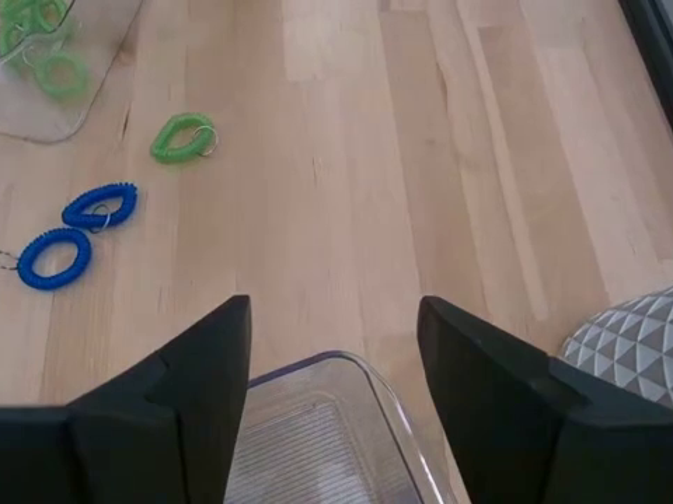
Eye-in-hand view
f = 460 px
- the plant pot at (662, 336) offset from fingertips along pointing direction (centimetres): 10.6
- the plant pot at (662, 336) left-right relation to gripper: right
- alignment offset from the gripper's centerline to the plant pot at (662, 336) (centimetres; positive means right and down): 18.0, 6.6
